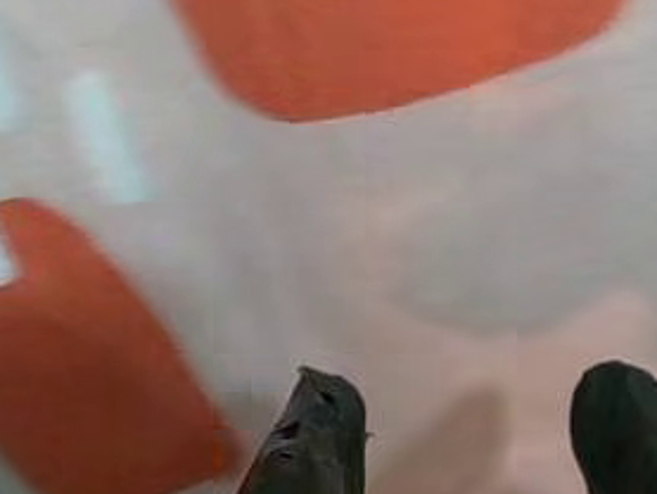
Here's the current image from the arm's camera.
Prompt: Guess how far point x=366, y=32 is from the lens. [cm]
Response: Point x=366, y=32 has a depth from the camera of 11.7 cm.

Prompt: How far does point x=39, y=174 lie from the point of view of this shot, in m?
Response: Relative to the camera, point x=39, y=174 sits at a depth of 0.131 m.

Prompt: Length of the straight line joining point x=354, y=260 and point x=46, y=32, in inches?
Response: Straight-line distance, point x=354, y=260 to point x=46, y=32: 1.9 in.

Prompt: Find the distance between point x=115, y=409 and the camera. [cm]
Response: The estimated depth of point x=115, y=409 from the camera is 14.2 cm.

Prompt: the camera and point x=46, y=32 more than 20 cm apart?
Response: No

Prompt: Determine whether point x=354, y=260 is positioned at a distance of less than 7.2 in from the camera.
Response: Yes

